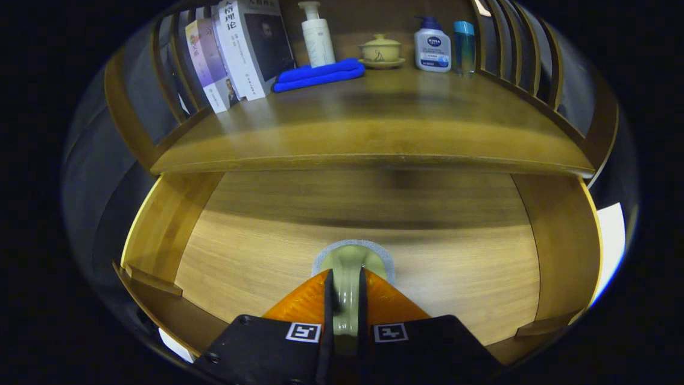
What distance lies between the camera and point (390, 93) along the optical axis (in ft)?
0.581

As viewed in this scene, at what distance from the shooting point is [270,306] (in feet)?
0.524

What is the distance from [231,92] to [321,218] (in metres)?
0.278

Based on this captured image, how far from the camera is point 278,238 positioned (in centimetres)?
21.5

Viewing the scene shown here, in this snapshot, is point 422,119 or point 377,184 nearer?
point 422,119

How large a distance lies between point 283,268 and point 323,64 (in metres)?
0.342

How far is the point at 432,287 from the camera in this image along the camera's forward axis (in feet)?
0.492

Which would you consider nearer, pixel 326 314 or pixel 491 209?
pixel 326 314

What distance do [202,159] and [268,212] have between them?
0.119 metres

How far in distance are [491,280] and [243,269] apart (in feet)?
0.893

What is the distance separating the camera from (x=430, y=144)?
10.8 cm

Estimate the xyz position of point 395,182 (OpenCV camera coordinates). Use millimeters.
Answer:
(67, -14, 241)

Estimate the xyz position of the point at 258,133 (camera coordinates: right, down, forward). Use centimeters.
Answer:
(-7.5, -6.1, 15.9)

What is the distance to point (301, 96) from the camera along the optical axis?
0.211 meters

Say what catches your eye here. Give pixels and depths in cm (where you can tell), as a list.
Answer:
- blue bottle [464,44]
- saucer [382,64]: 25.6 cm
- wooden drawer [455,264]: 16.0 cm
- folded blue cloth [319,75]: 23.0 cm
- white pump bottle [317,35]

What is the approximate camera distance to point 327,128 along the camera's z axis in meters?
0.139

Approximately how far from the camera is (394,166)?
11.0 centimetres

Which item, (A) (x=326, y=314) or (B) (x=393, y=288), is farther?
(B) (x=393, y=288)
